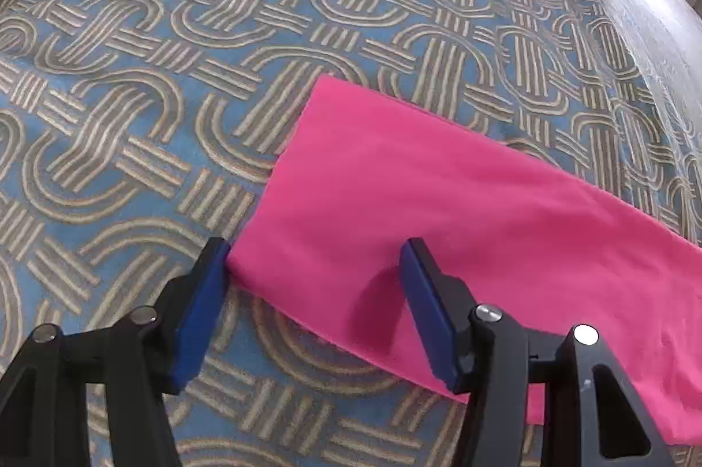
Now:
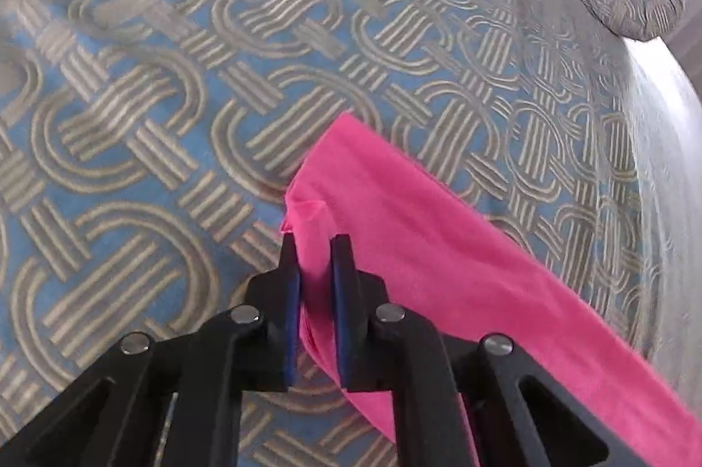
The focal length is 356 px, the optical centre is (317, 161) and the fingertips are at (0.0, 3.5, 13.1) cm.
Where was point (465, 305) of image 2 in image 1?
[505, 233]
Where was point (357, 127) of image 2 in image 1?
[343, 87]
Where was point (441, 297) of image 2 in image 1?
[478, 232]
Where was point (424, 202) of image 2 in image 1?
[432, 142]
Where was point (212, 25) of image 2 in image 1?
[174, 33]
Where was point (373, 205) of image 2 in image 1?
[377, 159]
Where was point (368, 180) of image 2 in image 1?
[365, 136]
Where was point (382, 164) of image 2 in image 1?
[377, 116]
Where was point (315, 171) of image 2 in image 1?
[306, 141]
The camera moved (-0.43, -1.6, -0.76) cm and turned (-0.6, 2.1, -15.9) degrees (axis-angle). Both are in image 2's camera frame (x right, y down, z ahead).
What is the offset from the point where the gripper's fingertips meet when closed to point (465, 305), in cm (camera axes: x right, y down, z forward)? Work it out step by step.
Same point in image 1: (505, 233)
Lens distortion: too large to triangulate
Estimated depth ~ 14.0 cm
Right of the camera ~ 6.6 cm
Down from the camera ~ 6.4 cm
Offset = (right, down, depth) - fingertips = (6.6, 6.4, 14.0) - (0.0, 3.5, 13.1) = (6.6, 2.9, 0.9) cm
Between the fingers? no
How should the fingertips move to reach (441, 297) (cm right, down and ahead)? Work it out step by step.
Same point in image 1: (478, 232)
Lens distortion: too large to triangulate
Estimated depth ~ 13.9 cm
Right of the camera ~ 5.4 cm
Down from the camera ~ 5.9 cm
Offset = (right, down, depth) - fingertips = (5.4, 5.9, 13.9) - (0.0, 3.5, 13.1) = (5.4, 2.4, 0.8) cm
Between the fingers? no
